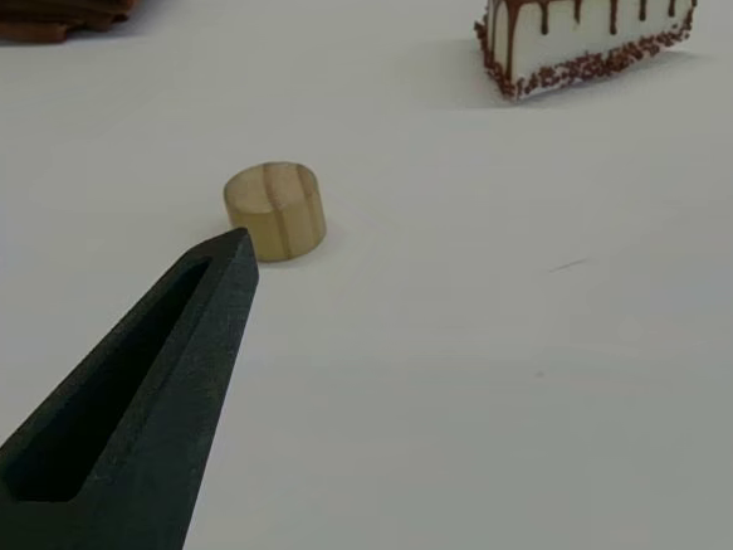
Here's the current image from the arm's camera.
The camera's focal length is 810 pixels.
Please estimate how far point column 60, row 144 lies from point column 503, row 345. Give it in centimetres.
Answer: I'd say 26.7 cm.
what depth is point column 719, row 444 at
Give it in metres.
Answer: I'd say 0.268 m.
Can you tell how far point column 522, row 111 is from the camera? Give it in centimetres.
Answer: Somewhere near 42.0 cm.
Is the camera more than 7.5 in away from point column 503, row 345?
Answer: yes
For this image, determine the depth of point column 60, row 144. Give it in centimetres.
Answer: That's 44.8 cm.
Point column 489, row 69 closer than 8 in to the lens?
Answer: no
